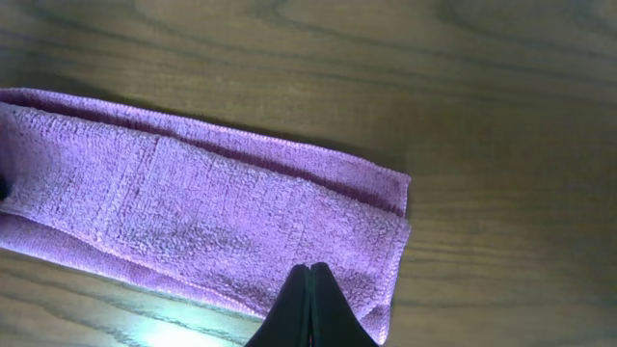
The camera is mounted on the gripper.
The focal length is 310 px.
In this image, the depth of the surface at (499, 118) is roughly 218 millimetres.
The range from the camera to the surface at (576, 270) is 204 millimetres.
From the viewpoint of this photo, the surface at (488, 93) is 220 millimetres away.
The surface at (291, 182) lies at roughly 200 millimetres from the camera.
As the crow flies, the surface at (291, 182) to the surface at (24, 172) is 178 millimetres.
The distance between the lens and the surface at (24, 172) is 206 millimetres.
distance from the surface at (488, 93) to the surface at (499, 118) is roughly 19 millimetres
